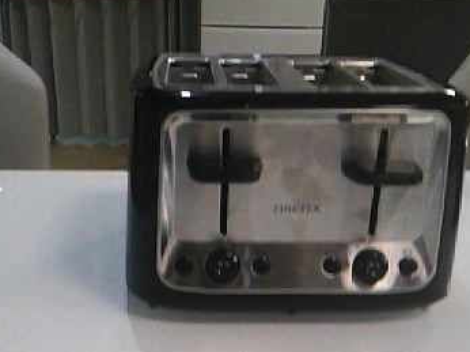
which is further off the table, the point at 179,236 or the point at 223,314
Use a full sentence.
Of the point at 179,236 and the point at 223,314, the point at 179,236 is higher.
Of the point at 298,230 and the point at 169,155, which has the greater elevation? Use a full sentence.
The one that's higher is the point at 169,155.
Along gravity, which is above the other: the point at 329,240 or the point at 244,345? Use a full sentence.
Of the point at 329,240 and the point at 244,345, the point at 329,240 is higher.
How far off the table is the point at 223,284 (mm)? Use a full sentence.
Measured up from the table, the point at 223,284 is at 34 mm.
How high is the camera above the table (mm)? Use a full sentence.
The camera is 253 mm above the table.
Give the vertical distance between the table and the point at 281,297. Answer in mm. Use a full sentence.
Relative to the table, the height of the point at 281,297 is 22 mm.
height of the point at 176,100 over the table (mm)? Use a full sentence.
Relative to the table, the height of the point at 176,100 is 170 mm.
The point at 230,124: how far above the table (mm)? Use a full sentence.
Measured up from the table, the point at 230,124 is at 154 mm.
